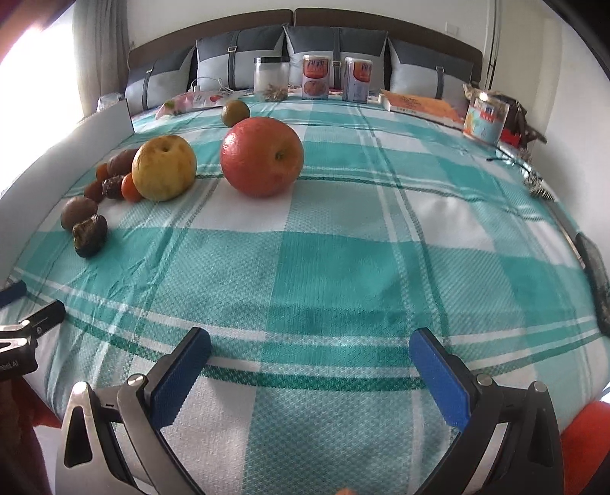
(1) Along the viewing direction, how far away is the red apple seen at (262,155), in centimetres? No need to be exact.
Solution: 15
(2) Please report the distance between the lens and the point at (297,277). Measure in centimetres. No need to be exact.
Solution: 14
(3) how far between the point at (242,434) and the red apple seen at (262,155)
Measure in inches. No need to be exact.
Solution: 7
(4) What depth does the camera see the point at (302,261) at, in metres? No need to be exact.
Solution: 0.14
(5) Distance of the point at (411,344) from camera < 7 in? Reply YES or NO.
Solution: YES
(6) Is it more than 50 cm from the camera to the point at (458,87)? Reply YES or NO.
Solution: YES
